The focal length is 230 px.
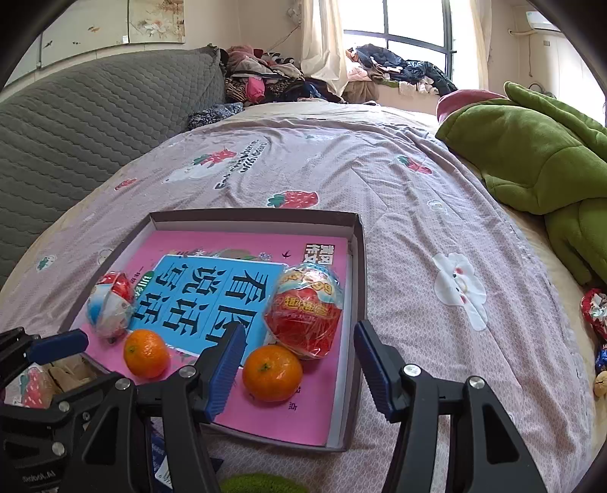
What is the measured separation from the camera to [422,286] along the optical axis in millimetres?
205

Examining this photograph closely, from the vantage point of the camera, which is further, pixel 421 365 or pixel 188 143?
pixel 188 143

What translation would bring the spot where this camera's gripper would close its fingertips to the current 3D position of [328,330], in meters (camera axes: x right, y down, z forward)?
(0.016, 0.005, 0.016)

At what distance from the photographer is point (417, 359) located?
0.497ft

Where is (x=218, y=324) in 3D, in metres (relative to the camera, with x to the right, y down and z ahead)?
(-0.071, 0.051, 0.188)

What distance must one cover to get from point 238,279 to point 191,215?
133 mm

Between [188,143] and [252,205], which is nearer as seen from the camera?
[252,205]

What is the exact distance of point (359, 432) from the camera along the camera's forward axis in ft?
0.396

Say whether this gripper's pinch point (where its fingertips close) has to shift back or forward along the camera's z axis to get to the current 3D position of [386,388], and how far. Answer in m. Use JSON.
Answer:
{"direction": "back", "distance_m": 0.060}

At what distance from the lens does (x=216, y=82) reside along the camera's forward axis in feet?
3.807

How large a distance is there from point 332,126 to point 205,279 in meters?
0.623

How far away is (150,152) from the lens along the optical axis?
25.77 inches

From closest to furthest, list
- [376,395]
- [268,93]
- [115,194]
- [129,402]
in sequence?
[129,402] → [376,395] → [115,194] → [268,93]

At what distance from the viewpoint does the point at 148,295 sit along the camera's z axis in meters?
0.214

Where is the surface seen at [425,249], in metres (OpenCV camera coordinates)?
(0.143, -0.018, 0.241)

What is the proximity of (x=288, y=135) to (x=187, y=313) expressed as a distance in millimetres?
540

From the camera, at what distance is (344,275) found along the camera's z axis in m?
0.219

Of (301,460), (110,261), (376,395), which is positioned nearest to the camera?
(376,395)

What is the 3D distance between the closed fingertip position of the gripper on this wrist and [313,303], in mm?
20

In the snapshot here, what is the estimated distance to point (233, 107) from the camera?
113.4 centimetres

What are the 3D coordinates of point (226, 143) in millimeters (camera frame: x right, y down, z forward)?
(-208, -336, 558)

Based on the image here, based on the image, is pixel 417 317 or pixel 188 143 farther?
pixel 188 143

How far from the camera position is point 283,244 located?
258mm

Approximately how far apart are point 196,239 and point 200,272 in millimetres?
67

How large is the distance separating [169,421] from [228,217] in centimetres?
25.7

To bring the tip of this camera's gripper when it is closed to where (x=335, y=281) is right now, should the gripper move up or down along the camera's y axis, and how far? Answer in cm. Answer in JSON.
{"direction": "up", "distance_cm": 2.5}

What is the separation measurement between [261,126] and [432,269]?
2.334ft
